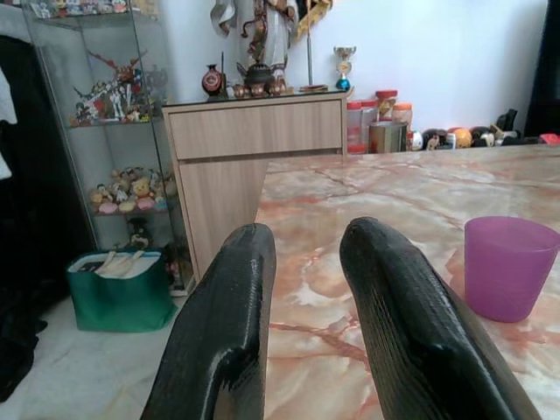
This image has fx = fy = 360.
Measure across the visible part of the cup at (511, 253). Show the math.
True size: about 9.7 cm
Edges: (510, 322), (512, 217)
Size in pixels = sqrt((512 - 510)^2 + (322 - 217)^2) = 105 px
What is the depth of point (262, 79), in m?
1.177
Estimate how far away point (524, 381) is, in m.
0.263
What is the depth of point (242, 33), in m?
1.308
